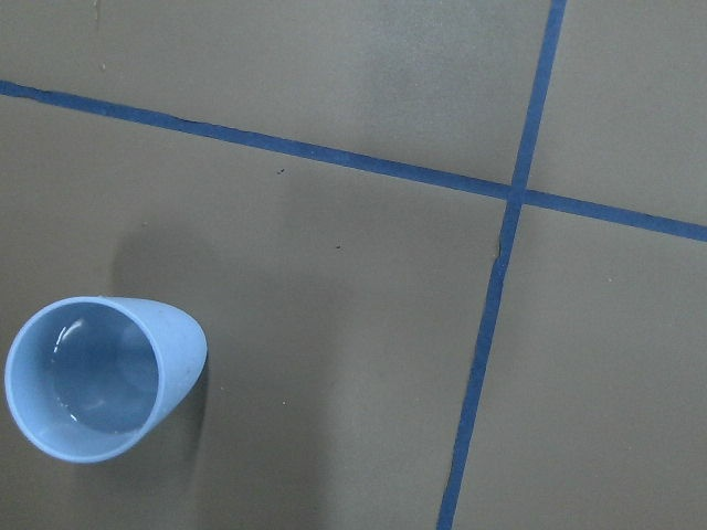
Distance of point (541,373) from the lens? 34.3cm.
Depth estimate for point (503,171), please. 34.5cm.
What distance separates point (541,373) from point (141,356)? 26.5cm.
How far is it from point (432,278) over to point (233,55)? 20.4cm.
